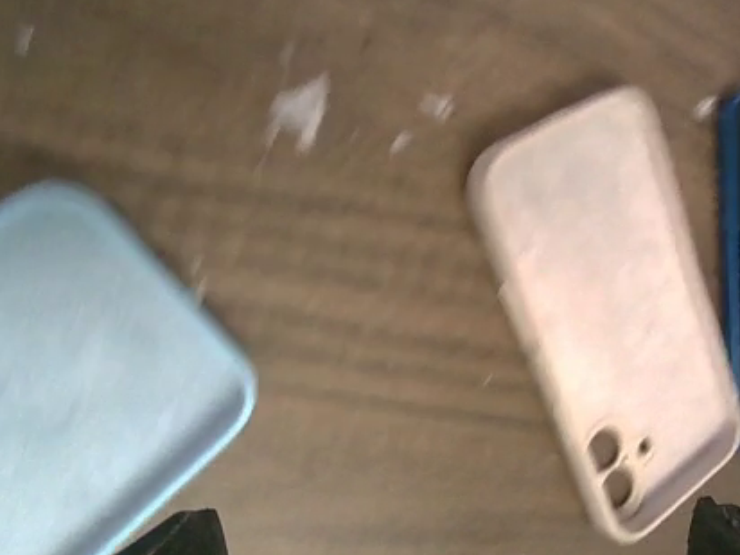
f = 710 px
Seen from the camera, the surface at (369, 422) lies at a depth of 21.2 cm.
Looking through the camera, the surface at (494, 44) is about 22.2 cm away.
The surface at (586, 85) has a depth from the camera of 23.6 cm.
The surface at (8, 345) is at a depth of 17.5 cm.
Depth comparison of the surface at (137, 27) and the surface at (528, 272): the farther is the surface at (528, 272).
